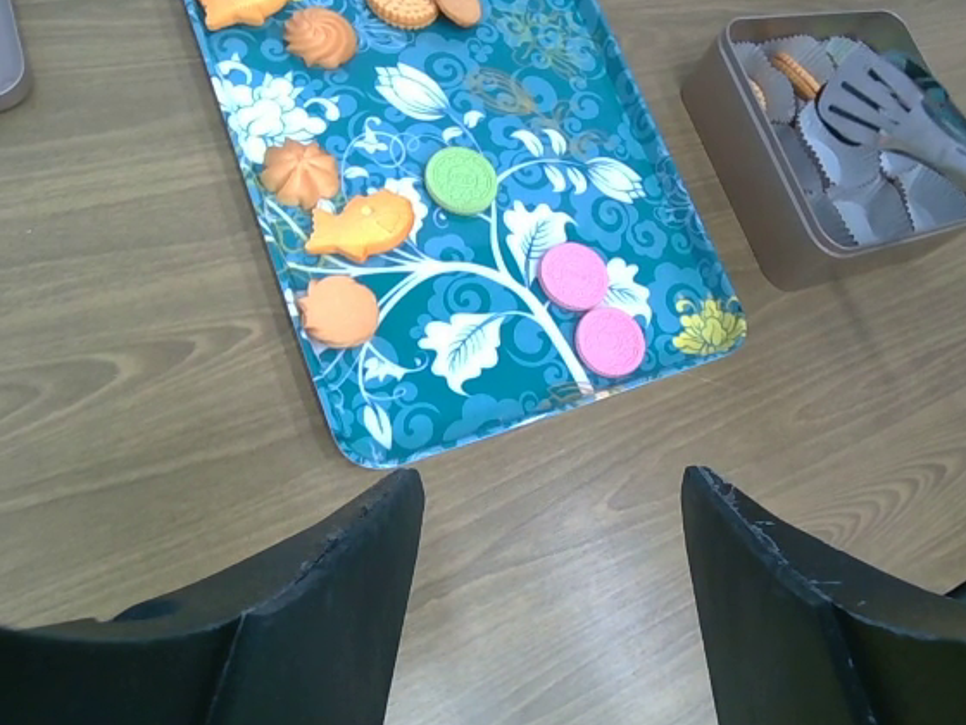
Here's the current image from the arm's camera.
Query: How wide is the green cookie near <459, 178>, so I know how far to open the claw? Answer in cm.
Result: 4.4 cm.
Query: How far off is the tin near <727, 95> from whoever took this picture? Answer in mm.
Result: 454 mm.
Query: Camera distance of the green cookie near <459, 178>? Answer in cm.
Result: 40.2 cm.
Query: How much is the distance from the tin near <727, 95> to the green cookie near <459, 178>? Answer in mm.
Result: 195 mm.
